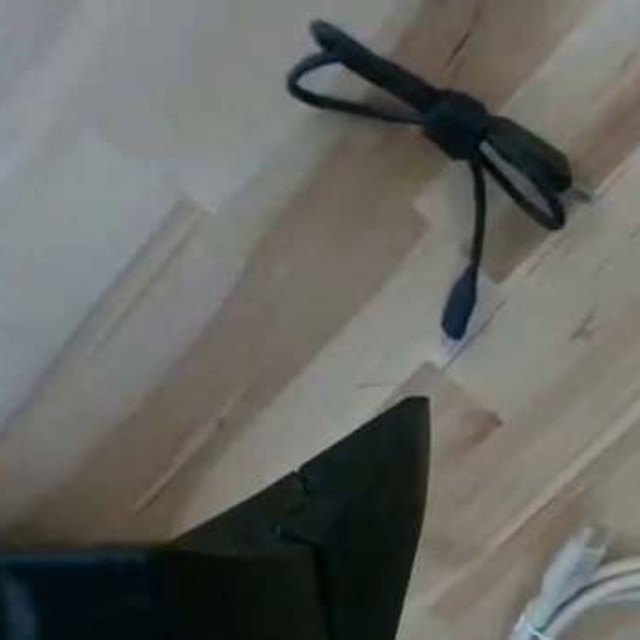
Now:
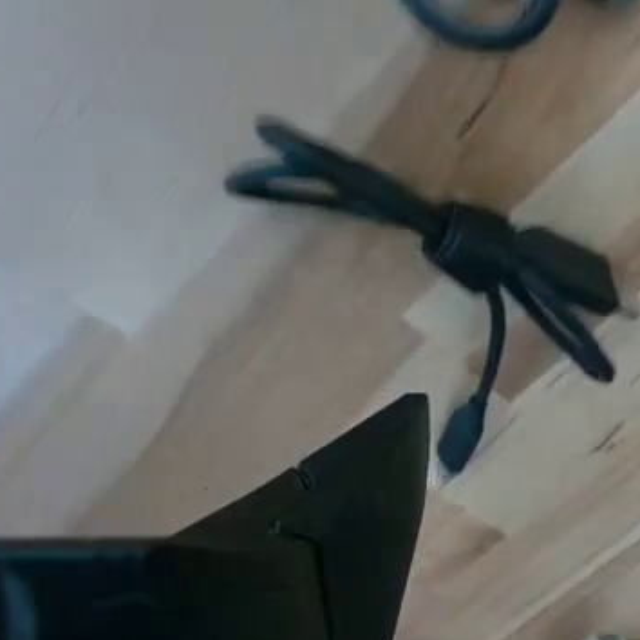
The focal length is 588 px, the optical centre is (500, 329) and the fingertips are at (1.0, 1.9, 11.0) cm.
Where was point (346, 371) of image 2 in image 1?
[368, 250]
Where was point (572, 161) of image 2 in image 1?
[537, 77]
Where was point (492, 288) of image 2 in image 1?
[476, 161]
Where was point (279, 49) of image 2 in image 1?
out of view
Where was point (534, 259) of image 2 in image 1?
[502, 130]
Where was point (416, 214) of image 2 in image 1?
[419, 90]
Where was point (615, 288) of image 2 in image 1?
[572, 174]
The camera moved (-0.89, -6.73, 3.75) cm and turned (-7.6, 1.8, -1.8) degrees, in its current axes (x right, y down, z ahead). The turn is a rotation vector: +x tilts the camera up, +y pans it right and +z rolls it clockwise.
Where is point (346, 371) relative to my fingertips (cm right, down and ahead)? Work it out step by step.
In image 1: (368, 250)
Lens distortion: small
Without the rotation = (368, 250) rotated by (7.6, -1.8, 1.8) degrees = (348, 163)
Parallax in y = 163 - 371 = -208 px
Pixels from centre = 163 - 329 = -166 px
Depth = (focal length × move down - pixels from centre × move ahead) / parallax = (588 × (-6.73) - (-166) × 3.75) / (-208) = (-3957.24 - (-622.5)) / (-208) = -3334.74 / (-208) = 16.0 cm
Right of the camera = (x - centre x) × depth / focal length = (346 - 500) × 16.0 / 588 = -4.2 cm
Down from the camera = (y - centre y) × depth / focal length = (371 - 329) × 16.0 / 588 = 1.1 cm
Offset = (right, down, depth) - fingertips = (-4.2, 1.1, 16.0) - (1.0, 1.9, 11.0) = (-5.2, -0.8, 5.0) cm
Would the fingertips close on that exact spot? no
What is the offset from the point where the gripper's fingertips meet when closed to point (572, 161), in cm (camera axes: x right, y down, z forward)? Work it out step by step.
In image 1: (537, 77)
Lens distortion: small
Without the rotation = (537, 77) rotated by (7.6, -1.8, 1.8) degrees = (530, -20)
Parallax in y = -20 - 161 = -181 px
Pixels from centre = -20 - 329 = -349 px
Depth = (focal length × move down - pixels from centre × move ahead) / parallax = (588 × (-6.73) - (-349) × 3.75) / (-181) = (-3957.24 - (-1308.75)) / (-181) = -2648.49 / (-181) = 14.6 cm
Right of the camera = (x - centre x) × depth / focal length = (572 - 500) × 14.6 / 588 = 1.8 cm
Down from the camera = (y - centre y) × depth / focal length = (161 - 329) × 14.6 / 588 = -4.2 cm
Offset = (right, down, depth) - fingertips = (1.8, -4.2, 14.6) - (1.0, 1.9, 11.0) = (0.8, -6.1, 3.6) cm
Would the fingertips close on that exact spot? no
